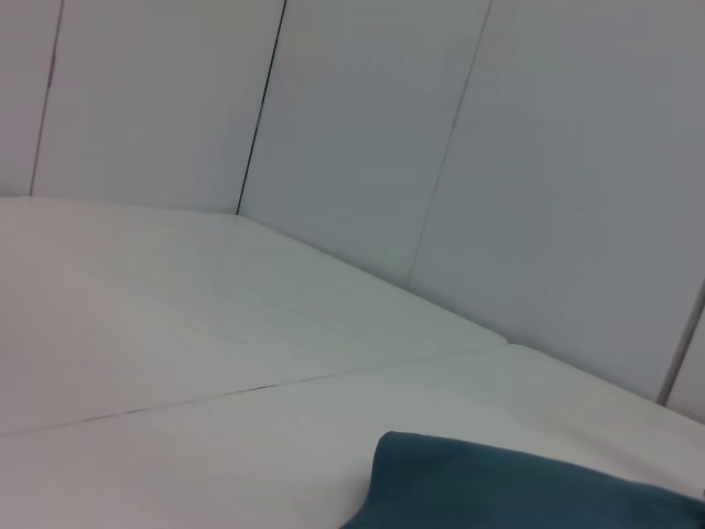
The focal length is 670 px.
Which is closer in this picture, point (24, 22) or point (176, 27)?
point (24, 22)

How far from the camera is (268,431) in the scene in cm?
47.3

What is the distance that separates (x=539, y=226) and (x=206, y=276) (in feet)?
1.435

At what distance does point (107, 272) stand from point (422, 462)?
0.440 m

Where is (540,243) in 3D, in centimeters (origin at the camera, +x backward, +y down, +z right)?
(-89.3, -3.5, 25.8)

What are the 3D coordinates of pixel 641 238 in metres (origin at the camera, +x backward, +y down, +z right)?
(-0.815, -0.037, 0.356)

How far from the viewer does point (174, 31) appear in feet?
3.319

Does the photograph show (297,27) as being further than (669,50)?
Yes

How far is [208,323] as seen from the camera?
2.137 feet

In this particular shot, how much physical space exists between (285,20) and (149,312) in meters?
0.698

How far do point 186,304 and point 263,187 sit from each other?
53.5 centimetres

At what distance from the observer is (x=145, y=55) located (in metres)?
0.990

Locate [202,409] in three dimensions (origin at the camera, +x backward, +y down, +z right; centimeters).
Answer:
(-47.8, 9.9, -10.2)

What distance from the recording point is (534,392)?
72.1 centimetres

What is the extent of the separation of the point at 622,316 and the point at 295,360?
0.441 meters

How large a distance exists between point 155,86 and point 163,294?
1.488ft

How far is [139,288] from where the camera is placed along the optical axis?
69.4cm

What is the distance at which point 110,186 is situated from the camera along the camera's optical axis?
1.014 m

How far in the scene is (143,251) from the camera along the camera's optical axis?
82.2cm

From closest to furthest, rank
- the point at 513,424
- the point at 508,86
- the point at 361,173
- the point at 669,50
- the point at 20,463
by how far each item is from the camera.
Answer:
the point at 20,463
the point at 513,424
the point at 669,50
the point at 508,86
the point at 361,173

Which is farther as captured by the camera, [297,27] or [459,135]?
[297,27]

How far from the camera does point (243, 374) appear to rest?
55.8cm

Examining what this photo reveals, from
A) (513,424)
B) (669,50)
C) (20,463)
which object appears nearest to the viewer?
(20,463)
